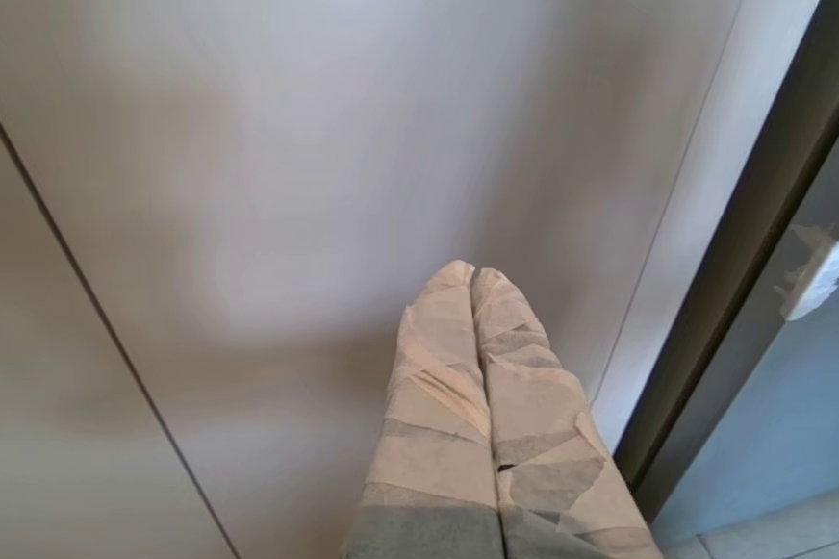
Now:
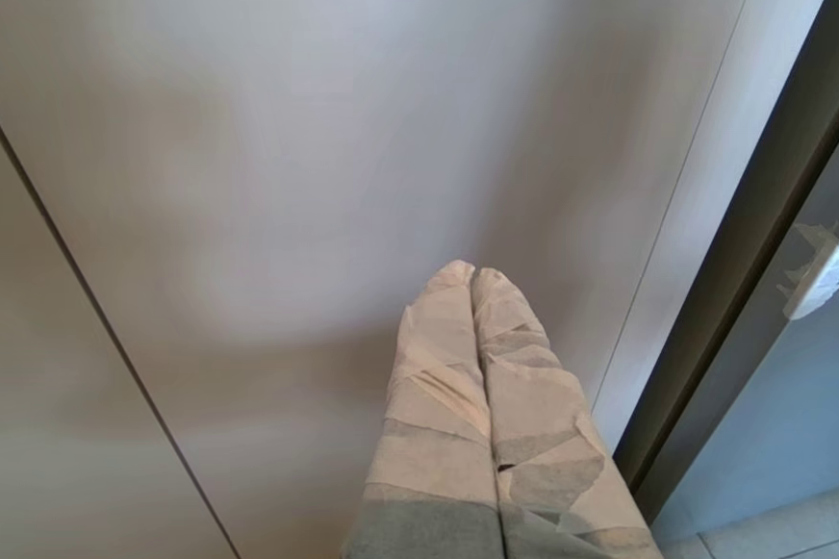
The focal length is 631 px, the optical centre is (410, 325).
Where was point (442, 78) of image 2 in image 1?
[441, 80]
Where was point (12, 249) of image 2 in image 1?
[15, 250]
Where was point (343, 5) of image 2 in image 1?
[342, 8]
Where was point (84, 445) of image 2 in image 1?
[85, 446]
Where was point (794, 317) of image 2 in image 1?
[790, 318]
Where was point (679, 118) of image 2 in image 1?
[676, 120]
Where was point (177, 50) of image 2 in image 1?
[179, 52]
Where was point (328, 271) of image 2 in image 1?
[328, 272]
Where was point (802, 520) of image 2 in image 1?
[802, 521]
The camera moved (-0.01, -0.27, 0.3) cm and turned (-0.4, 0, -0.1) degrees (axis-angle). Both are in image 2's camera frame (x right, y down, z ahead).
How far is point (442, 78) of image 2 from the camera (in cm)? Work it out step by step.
In image 1: (441, 80)
Lens distortion: small
Without the rotation = (441, 80) rotated by (0.4, 0, 0.1) degrees = (442, 75)
Shift in y = 75 − 78 = -3 px, too small to triangulate
Depth by eye ≈ 38.7 cm
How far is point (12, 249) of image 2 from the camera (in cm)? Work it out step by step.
In image 1: (15, 250)
Lens distortion: small
Without the rotation = (15, 250) rotated by (0.4, 0, 0.1) degrees = (15, 245)
Shift in y = 245 − 249 = -4 px, too small to triangulate
Depth by eye ≈ 38.5 cm
